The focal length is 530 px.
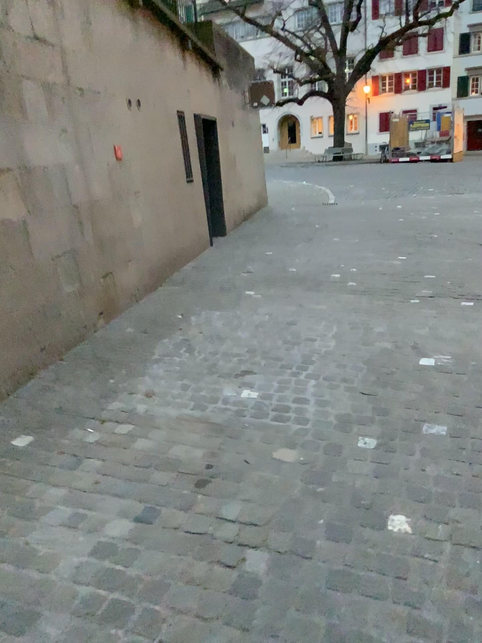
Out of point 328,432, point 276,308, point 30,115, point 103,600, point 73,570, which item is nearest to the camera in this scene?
point 103,600

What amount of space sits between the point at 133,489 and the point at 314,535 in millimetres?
761

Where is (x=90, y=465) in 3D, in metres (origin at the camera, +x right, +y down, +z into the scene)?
(-0.67, 0.67, 2.37)

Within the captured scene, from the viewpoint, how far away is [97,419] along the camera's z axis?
2.78 meters

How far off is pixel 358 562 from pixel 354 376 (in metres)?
1.53

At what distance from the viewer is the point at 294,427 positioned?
2.64 meters

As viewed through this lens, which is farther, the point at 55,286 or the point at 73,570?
the point at 55,286

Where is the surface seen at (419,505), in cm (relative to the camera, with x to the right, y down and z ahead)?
(69, 73, 205)

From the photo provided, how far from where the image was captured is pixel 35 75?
3531mm

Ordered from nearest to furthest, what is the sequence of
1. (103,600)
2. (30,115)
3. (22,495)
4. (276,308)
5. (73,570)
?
(103,600) < (73,570) < (22,495) < (30,115) < (276,308)

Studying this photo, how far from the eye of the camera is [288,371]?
10.8 ft

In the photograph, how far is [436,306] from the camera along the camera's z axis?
174 inches

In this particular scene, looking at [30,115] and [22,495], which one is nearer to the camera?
[22,495]

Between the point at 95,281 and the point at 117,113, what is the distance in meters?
1.72

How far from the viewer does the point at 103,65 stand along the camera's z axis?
464cm

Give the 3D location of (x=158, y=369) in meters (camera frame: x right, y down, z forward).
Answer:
(-0.52, 0.35, 3.40)

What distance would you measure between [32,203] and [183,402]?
1.65 meters

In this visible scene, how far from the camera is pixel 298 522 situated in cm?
197

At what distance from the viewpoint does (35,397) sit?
3062 millimetres

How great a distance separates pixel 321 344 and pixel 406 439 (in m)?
1.31

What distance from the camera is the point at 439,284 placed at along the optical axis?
499 cm

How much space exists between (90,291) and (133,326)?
1.42ft

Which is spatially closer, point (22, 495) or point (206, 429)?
point (22, 495)
